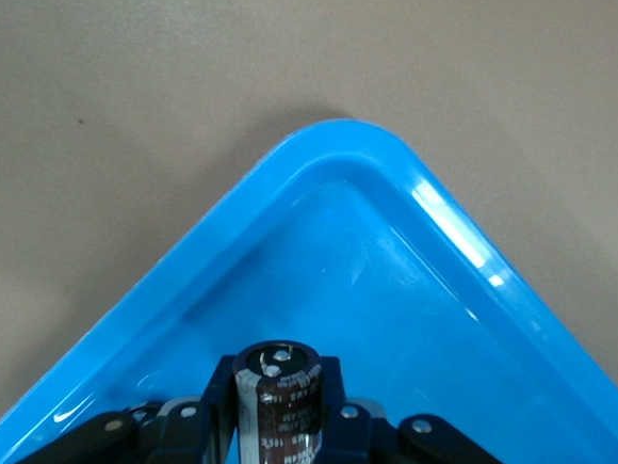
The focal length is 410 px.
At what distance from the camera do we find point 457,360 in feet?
0.655

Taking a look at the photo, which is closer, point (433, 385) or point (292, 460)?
point (292, 460)

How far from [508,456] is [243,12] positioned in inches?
9.78

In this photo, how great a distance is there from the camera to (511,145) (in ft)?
0.600

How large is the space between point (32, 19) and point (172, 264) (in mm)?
117

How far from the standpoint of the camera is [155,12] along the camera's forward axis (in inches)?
6.64

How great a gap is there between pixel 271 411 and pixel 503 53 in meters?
0.168

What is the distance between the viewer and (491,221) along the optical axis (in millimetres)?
190

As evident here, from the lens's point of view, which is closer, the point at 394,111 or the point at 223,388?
the point at 223,388

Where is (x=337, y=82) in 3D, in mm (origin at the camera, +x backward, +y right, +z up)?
(-176, 12, 63)

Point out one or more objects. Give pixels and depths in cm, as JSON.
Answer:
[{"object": "dark electrolytic capacitor", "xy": [281, 427], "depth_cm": 12.7}]

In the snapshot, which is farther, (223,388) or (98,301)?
(98,301)

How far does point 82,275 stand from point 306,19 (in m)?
0.152

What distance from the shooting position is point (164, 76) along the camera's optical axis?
17.4cm

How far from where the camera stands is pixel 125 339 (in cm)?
16.2

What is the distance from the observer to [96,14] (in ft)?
0.551

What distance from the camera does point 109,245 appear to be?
0.617 ft

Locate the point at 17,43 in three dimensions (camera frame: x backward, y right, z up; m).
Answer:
(-0.170, -0.121, 0.078)
